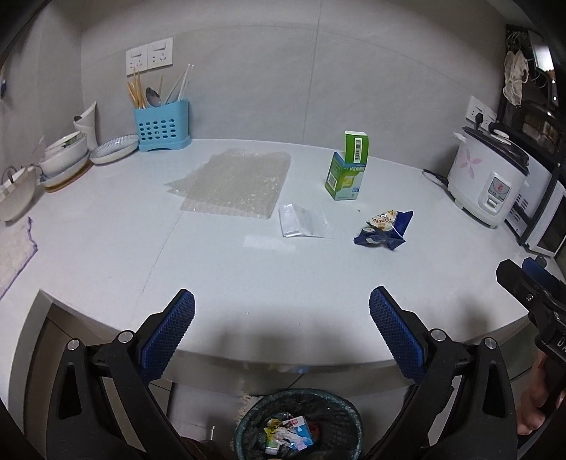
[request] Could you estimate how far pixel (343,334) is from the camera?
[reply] I'd estimate 19.5 centimeters.
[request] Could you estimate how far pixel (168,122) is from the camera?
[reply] I'd estimate 45.6 centimeters.
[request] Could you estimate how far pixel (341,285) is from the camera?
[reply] I'd estimate 24.2 centimeters.
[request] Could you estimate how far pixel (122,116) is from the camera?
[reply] I'd estimate 48.9 centimeters.
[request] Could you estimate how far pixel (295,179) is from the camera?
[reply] I'd estimate 41.8 centimeters.
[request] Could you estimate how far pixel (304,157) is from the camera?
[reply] I'd estimate 51.1 centimeters.
